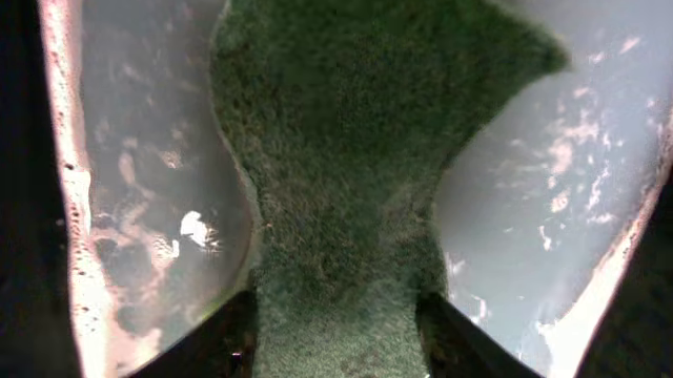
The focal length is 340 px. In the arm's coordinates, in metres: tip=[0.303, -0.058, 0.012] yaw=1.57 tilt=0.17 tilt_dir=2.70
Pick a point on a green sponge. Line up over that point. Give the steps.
Green sponge: at (347, 158)
Where the gripper would land: (335, 303)
Error right in the picture ~ 0.003 m
Error up in the picture ~ 0.042 m
Picture right, in the arm's axes = (cos(yaw), sin(yaw)) = (cos(1.57), sin(1.57)) = (0.001, 1.000)
Picture up, in the arm's axes = (-sin(yaw), cos(yaw)) = (-1.000, 0.001)
Move = error right * picture right + error up * picture up = 0.003 * (0.001, 1.000) + 0.042 * (-1.000, 0.001) = (-0.042, 0.003) m
Target = tip + move = (0.303, -0.058) + (-0.042, 0.003) = (0.261, -0.055) m
Distance to move = sqrt((-0.042)**2 + 0.003**2) = 0.042 m
Lined up to begin with (within 0.02 m)? 0.042 >= 0.02, so no
